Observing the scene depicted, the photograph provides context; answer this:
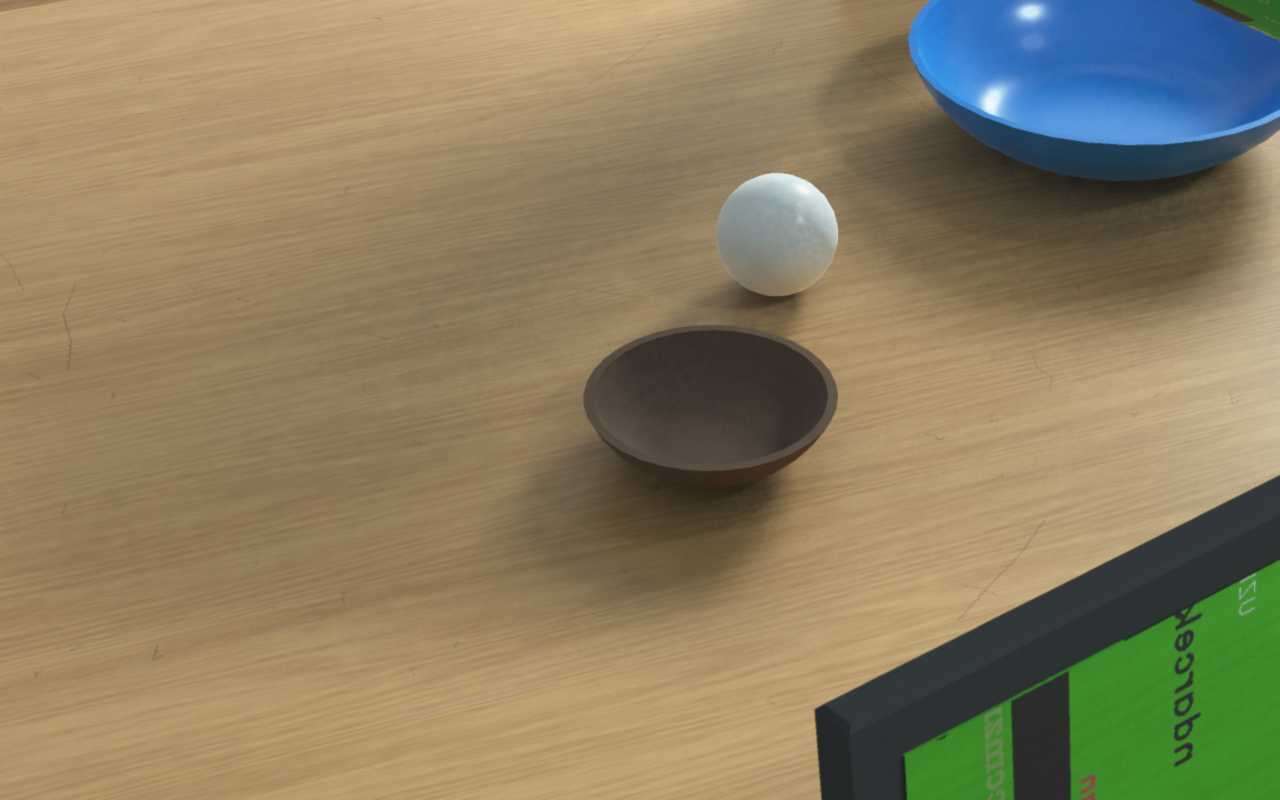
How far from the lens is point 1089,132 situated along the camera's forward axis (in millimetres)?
897

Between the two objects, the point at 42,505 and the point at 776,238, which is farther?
the point at 776,238

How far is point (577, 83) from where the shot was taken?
94.7cm

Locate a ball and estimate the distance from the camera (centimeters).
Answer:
[776, 234], 79.5 centimeters

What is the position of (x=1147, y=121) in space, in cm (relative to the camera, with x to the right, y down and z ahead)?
(18.3, -10.0, 90.3)

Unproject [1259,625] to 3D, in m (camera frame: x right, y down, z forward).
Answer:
(0.097, 0.035, 0.391)

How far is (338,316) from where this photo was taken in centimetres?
81.9

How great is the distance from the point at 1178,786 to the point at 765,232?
419 mm

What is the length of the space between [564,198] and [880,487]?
0.647ft

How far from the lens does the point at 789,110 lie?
0.93 meters

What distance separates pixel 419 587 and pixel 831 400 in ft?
0.44

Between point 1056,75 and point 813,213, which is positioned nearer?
point 813,213

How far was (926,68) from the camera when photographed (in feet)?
2.87

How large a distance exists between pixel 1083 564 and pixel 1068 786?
1.085 feet

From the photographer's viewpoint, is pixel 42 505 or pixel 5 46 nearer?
pixel 42 505

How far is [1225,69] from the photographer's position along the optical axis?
0.92 metres

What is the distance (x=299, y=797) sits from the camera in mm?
636

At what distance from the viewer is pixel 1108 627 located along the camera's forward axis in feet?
1.22
